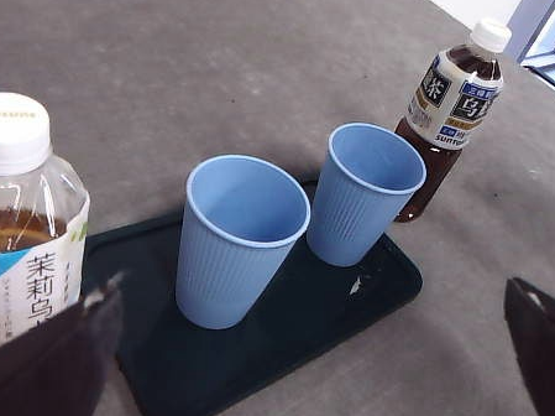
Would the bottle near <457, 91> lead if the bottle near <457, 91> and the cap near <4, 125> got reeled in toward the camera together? No
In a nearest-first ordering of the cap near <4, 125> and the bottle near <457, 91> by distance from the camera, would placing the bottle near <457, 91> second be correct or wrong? Correct
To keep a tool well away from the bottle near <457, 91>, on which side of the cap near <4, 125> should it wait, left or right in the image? Left
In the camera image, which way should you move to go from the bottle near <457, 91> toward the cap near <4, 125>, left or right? Left
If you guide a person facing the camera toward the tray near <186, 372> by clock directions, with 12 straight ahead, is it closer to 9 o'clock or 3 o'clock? 3 o'clock
